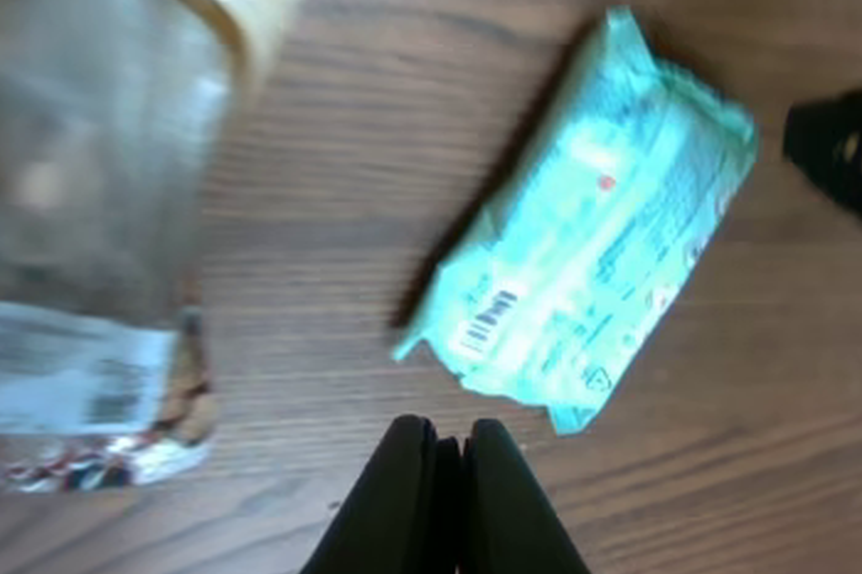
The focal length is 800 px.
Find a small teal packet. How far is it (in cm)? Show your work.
Position in the image: (555, 284)
Edges: (485, 393), (691, 74)
Size in pixels = √((691 - 485)² + (393 - 74)²) = 380 px
Physical size ≈ 12.7 cm
Distance = focal length · physical size / size in pixels = 800 · 12.7 / 380 = 26.7 cm
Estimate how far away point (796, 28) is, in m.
0.29
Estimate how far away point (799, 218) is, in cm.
31.2
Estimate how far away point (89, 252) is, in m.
0.20
